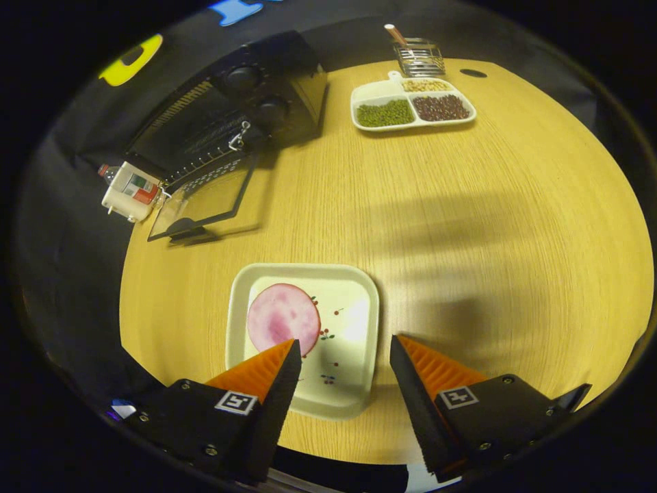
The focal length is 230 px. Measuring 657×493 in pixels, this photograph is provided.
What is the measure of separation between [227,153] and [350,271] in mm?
231

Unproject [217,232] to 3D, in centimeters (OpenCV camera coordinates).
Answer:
(-15.5, -2.3, 27.7)

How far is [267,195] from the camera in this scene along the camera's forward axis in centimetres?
25.9

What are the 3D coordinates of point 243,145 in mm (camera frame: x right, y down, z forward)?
(-108, -145, 236)

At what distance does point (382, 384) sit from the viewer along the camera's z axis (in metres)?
0.133

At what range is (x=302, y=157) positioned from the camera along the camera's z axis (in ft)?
0.855

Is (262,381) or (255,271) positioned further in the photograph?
(255,271)

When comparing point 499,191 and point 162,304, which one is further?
point 162,304

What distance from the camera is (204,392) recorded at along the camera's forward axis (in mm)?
61

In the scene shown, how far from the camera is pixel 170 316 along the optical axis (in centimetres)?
27.1

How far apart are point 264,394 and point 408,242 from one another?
15.5 centimetres

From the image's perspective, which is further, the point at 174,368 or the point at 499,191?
the point at 174,368

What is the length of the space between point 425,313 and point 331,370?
9.0cm

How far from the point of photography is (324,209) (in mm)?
214

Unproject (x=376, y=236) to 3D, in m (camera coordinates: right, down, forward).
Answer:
(0.041, -0.010, 0.181)

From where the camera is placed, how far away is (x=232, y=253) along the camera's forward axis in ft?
0.815

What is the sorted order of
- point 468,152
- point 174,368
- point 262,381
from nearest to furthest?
point 262,381 < point 468,152 < point 174,368

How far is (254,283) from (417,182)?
192mm

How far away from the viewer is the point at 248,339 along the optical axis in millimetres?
189

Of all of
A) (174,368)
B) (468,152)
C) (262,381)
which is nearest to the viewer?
(262,381)

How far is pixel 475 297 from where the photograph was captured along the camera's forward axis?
13.1 cm

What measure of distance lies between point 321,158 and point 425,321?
22.5cm

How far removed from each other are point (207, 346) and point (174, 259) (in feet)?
0.631
